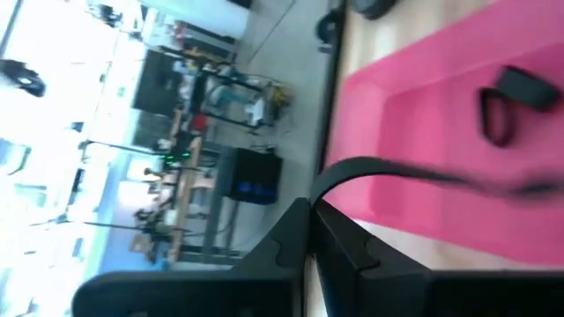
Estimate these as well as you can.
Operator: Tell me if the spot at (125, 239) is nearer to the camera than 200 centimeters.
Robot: No
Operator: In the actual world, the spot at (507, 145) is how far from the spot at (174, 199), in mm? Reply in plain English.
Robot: The segment joining the spot at (507, 145) and the spot at (174, 199) has a length of 3192 millimeters.
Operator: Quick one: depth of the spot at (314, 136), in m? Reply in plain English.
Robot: Measured from the camera, the spot at (314, 136) is 2.383 meters away.
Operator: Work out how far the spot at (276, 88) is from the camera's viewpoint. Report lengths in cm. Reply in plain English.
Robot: Measured from the camera, the spot at (276, 88) is 333.7 centimeters away.
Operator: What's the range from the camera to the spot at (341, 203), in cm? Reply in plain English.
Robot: The z-distance from the camera to the spot at (341, 203) is 37.0 centimeters.
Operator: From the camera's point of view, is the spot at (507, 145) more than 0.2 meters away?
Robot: Yes
